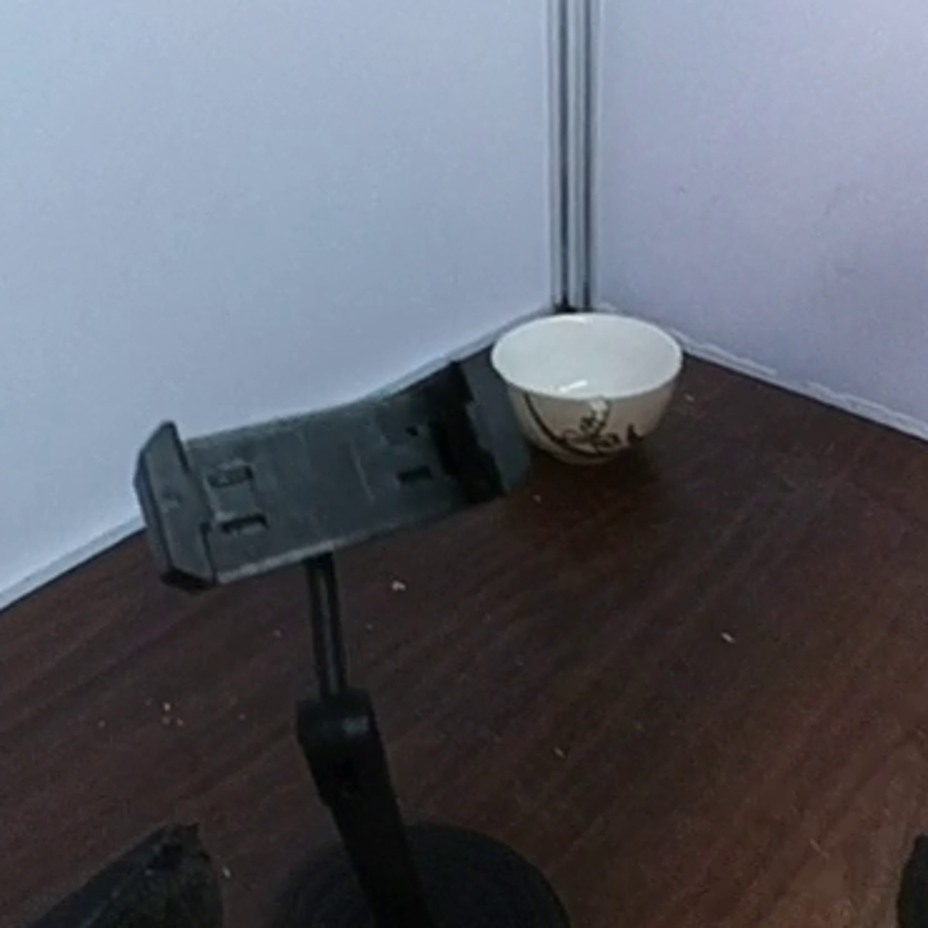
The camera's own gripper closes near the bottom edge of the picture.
L/R of the stand at (x=416, y=924) w.r.t. gripper ... Left.
the stand at (x=416, y=924) offset from the gripper tips along pointing direction ... 3 in.
Up/down to aim the jaws at the stand at (x=416, y=924) (camera frame) ... Down.
